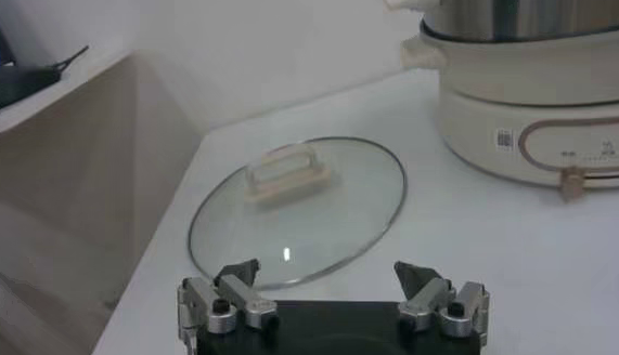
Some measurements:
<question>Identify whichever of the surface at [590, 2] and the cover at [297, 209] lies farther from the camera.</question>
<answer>the cover at [297, 209]</answer>
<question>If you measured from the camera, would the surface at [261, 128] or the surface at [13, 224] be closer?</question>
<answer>the surface at [261, 128]</answer>
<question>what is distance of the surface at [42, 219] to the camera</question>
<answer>roughly 85.2 centimeters</answer>
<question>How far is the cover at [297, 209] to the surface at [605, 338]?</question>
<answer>roughly 29.5 centimeters</answer>
